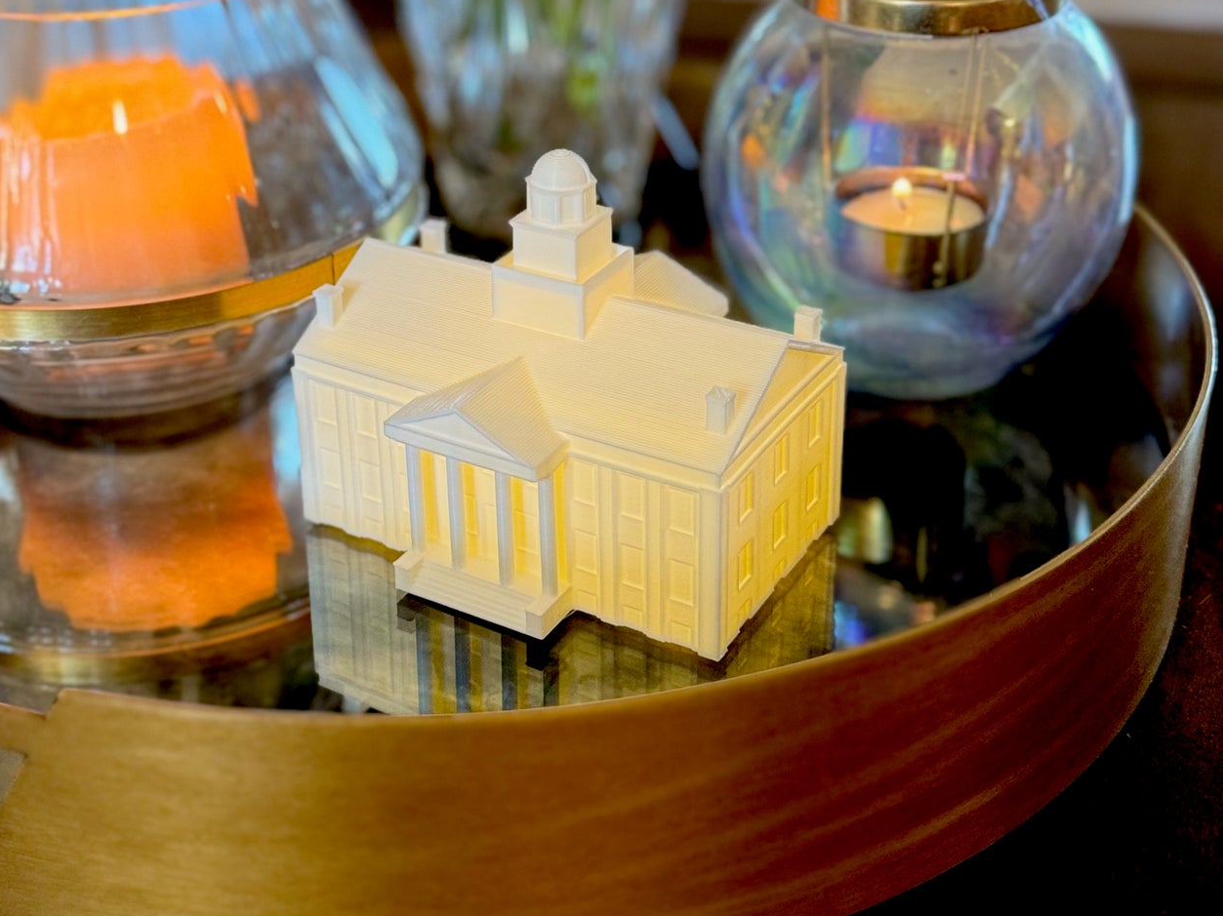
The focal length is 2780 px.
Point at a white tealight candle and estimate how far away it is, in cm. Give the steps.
Position in the image: (915, 209)
Endpoints: (842, 207), (985, 213)
Size in the image = √((985 - 842)² + (213 - 207)²) = 143 px
Real size ≈ 4.0 cm
Depth = focal length × real size / size in the image = 2780 × 4.0 / 143 = 77.8 cm
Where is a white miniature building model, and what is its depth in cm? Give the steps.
Position in the image: (567, 425)
Endpoints: (298, 353), (836, 500)
Size in the image = √((836 - 298)² + (500 - 353)²) = 558 px
Real size ≈ 13.8 cm
Depth = focal length × real size / size in the image = 2780 × 13.8 / 558 = 68.8 cm
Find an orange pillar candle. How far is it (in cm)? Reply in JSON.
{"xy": [115, 181], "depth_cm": 76.7}
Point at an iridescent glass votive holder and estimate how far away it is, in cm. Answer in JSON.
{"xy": [105, 153], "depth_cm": 76.6}
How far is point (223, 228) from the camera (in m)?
0.772
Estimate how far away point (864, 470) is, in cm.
77.2
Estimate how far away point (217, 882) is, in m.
0.619
